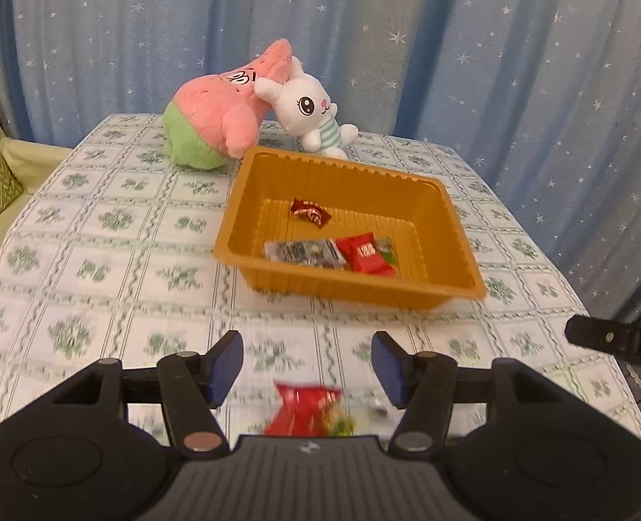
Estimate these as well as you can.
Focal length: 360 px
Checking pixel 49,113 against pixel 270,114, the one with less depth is pixel 270,114.
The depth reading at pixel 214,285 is 36.4cm.
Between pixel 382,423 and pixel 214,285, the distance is 21.4cm.
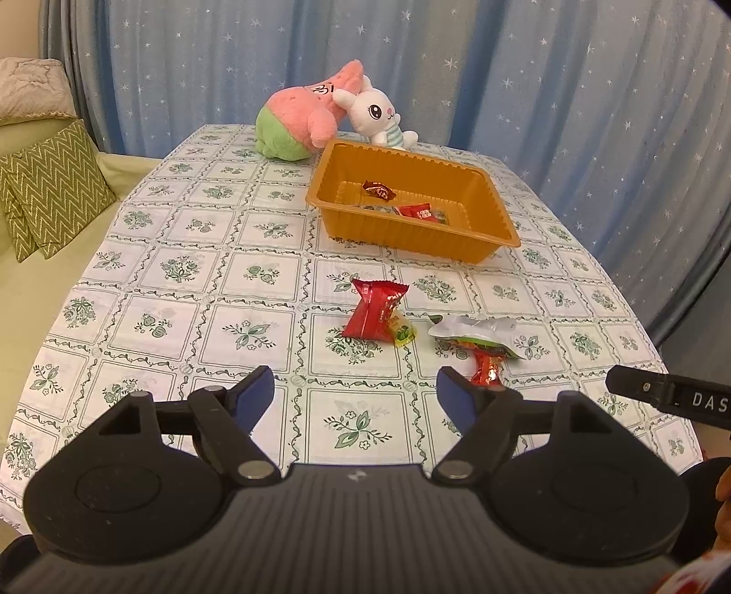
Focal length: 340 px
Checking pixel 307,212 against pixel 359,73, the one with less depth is pixel 307,212.
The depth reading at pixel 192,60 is 78.8cm.
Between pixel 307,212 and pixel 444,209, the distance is 22.2cm.
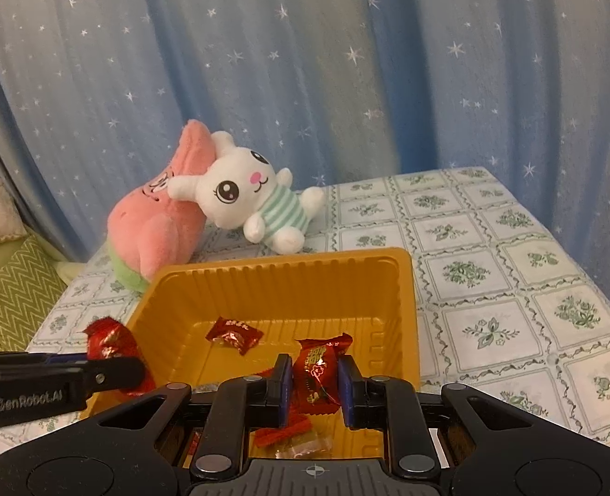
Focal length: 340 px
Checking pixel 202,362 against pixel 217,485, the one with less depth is pixel 217,485.
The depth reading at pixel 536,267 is 32.5cm.
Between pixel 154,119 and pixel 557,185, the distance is 91.0cm.
